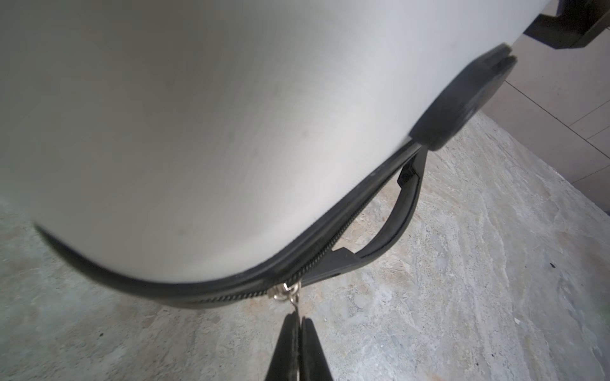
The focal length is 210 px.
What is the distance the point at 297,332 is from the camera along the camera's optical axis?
0.258 ft

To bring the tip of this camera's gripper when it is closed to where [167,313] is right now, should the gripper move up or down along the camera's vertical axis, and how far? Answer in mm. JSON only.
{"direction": "down", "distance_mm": 26}

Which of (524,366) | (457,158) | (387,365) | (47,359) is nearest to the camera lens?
(47,359)

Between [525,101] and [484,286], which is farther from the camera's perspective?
[525,101]

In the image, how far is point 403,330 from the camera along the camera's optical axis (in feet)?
0.649

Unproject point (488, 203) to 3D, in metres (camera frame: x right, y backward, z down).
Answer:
(0.298, -0.329, 0.003)

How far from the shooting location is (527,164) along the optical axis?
42.6 cm

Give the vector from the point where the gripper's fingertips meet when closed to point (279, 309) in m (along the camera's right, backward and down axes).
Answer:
(-0.012, -0.083, 0.033)

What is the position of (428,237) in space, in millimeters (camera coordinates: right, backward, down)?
(163, -261, 43)

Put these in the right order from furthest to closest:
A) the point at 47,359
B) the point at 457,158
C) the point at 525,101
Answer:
1. the point at 525,101
2. the point at 457,158
3. the point at 47,359

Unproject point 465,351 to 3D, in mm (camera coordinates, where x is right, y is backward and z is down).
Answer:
(164, -205, 135)

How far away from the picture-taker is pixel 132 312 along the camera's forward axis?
152 mm

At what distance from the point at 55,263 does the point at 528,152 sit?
2.459 ft

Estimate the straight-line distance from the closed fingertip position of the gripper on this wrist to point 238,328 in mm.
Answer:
91

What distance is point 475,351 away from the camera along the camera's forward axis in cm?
20.8

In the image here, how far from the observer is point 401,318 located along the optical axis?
20.3cm

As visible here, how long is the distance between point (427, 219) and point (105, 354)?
1.092 ft

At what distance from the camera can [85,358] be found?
0.441 feet

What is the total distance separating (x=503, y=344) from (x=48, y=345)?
383 millimetres

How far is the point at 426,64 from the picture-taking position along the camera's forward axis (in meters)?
0.057

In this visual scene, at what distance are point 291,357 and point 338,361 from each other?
0.133 m

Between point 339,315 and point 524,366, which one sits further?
point 524,366

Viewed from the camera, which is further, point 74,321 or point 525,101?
point 525,101

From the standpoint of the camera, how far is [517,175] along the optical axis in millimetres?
395

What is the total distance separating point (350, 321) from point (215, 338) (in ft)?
0.366

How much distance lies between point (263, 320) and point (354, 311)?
0.269ft

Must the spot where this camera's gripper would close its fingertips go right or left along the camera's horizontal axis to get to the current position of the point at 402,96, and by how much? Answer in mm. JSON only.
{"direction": "right", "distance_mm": 30}
